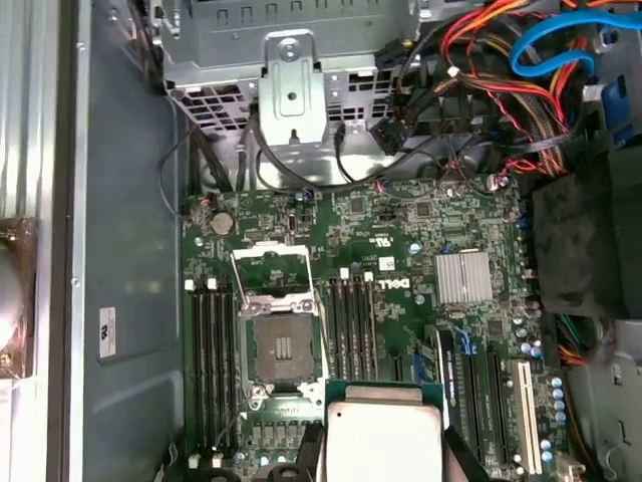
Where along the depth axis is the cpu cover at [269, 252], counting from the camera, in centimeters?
About 35.2 centimeters from the camera.
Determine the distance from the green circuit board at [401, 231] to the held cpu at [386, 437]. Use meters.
About 0.226 meters apart.
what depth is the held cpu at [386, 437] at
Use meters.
Approximately 0.147 meters.
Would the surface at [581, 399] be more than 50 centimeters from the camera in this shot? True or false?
false
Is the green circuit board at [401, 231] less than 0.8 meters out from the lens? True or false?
true
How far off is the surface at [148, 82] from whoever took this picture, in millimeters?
It's 305 millimeters away.
